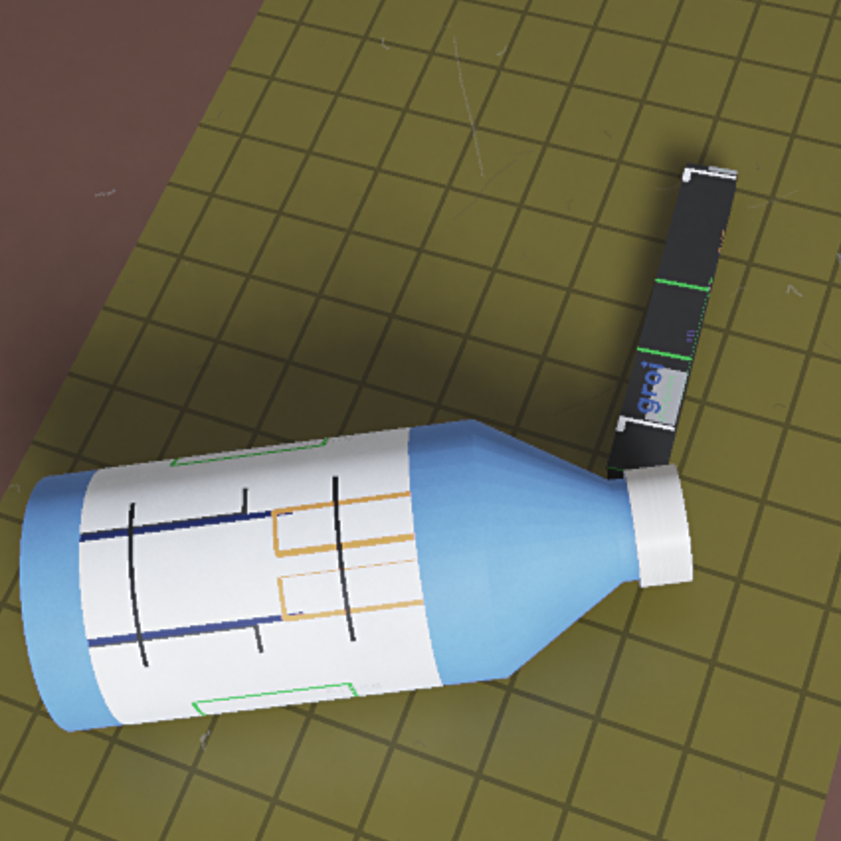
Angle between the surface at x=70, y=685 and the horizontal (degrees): 60
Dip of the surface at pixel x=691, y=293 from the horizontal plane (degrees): 0
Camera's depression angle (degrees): 63
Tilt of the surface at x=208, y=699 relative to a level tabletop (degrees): 83
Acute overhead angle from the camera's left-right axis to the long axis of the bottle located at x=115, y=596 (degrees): 5
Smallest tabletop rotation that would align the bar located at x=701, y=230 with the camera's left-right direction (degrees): 73
